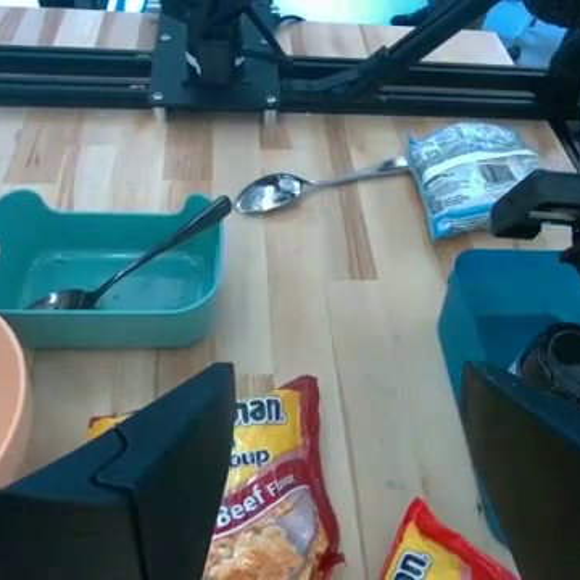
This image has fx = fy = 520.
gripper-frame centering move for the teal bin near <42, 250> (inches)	left by 8.2, then down by 1.8
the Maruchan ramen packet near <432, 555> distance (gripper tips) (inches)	8.1
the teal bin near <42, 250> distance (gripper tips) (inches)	13.7
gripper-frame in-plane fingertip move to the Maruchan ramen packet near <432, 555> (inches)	right by 2.1, then down by 6.5
